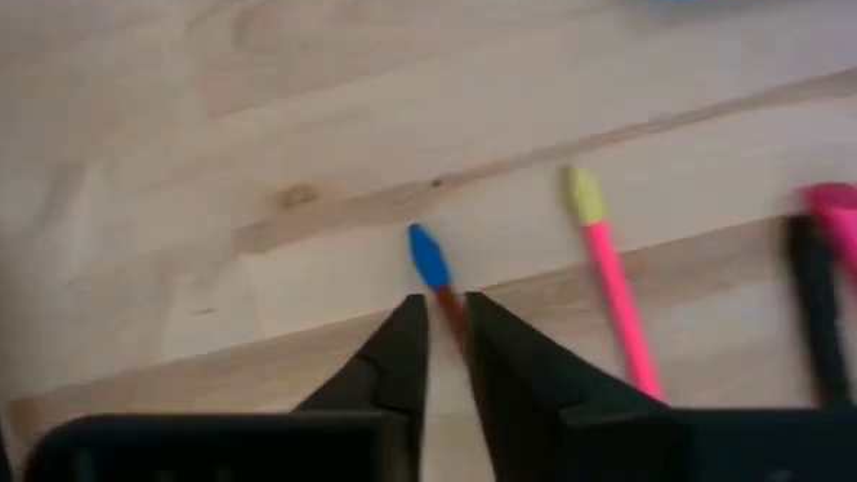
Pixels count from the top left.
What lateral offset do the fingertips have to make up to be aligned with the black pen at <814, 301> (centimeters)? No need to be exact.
15 centimeters right.
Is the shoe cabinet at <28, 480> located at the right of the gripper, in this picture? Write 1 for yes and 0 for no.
I don't see the shoe cabinet anywhere in the frame.
